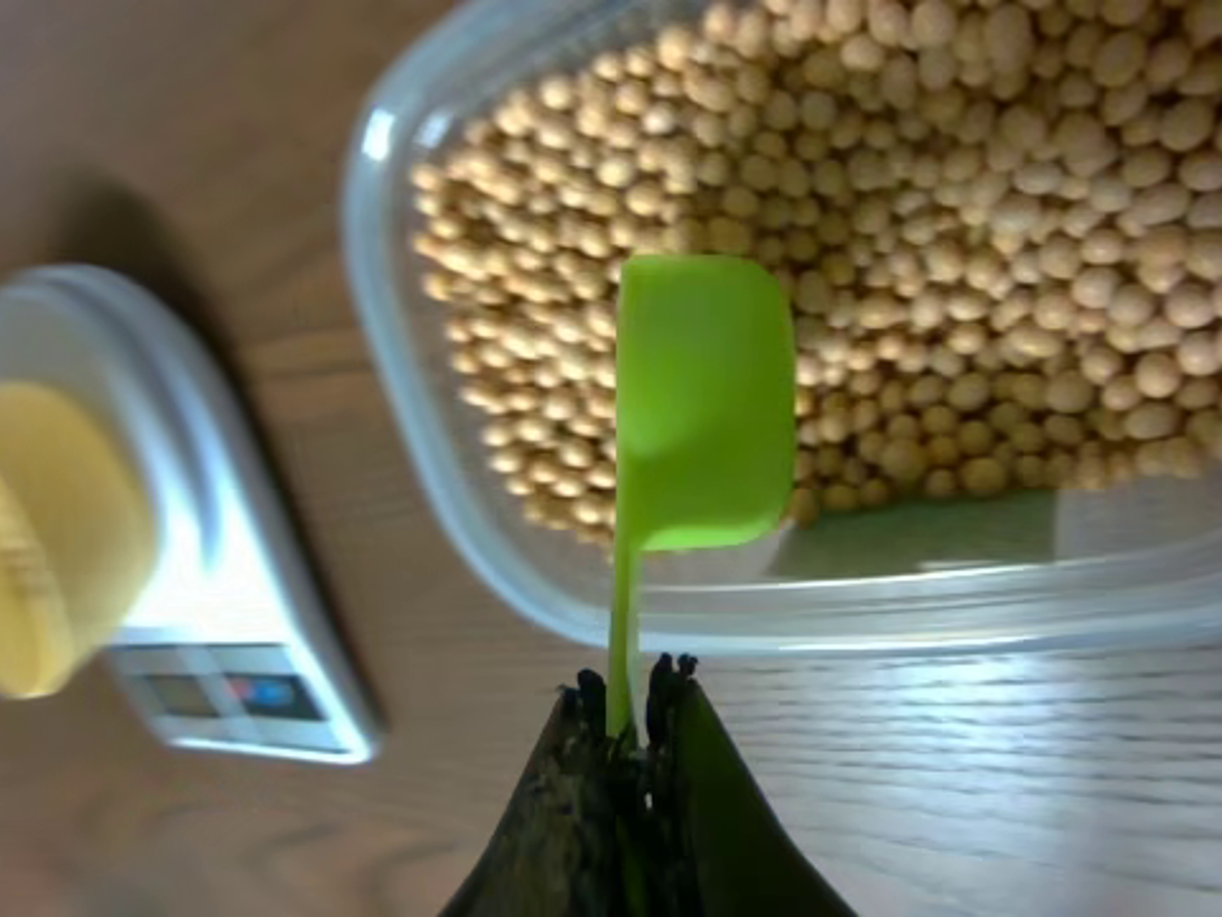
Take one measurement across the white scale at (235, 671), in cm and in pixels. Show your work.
Physical size ≈ 21.8 cm
Edge pixels: (30, 270), (296, 757)
Size in pixels = √((296 − 30)² + (757 − 270)²) = 555 px
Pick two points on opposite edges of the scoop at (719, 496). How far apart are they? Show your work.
Physical size ≈ 2.3 cm
Edge pixels: (618, 494), (788, 499)
Size in pixels = √((788 − 618)² + (499 − 494)²) = 170 px
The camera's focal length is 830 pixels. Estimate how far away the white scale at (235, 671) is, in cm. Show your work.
Distance = focal length × physical size / size in pixels = 830 × 21.8 / 555 = 32.6 cm
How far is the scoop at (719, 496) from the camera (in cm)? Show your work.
Distance = focal length × physical size / size in pixels = 830 × 2.3 / 170 = 11.2 cm
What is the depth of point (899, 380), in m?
0.150
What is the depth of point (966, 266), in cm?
13.7
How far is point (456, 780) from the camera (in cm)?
32.4
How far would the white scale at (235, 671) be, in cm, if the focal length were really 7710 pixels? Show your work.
Distance = focal length × physical size / size in pixels = 7710 × 21.8 / 555 = 302.8 cm
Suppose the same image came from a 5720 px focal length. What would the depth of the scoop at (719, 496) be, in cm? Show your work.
Distance = focal length × physical size / size in pixels = 5720 × 2.3 / 170 = 77.4 cm
